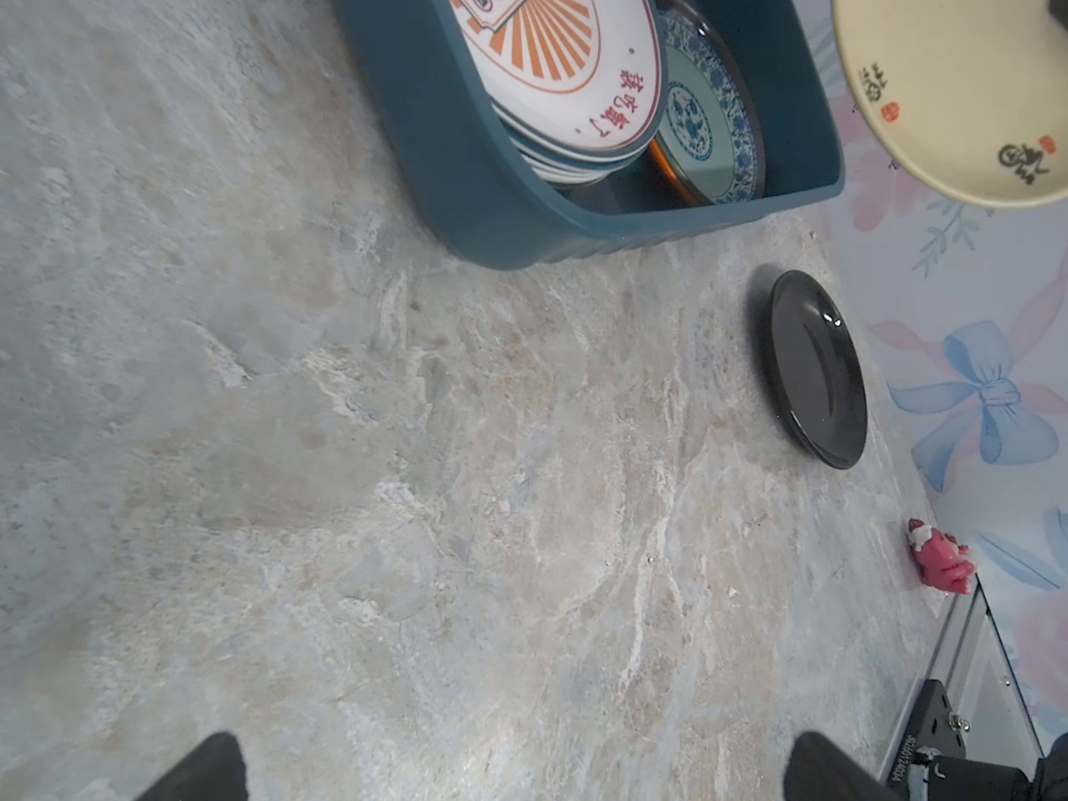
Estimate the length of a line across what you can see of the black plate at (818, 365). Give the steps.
Actual size ≈ 14.8 cm
Edge pixels: (780, 275), (844, 469)
Size in pixels = sqrt((844 - 780)^2 + (469 - 275)^2) = 204 px
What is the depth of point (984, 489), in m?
0.595
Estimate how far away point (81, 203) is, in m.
0.172
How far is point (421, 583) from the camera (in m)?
0.215
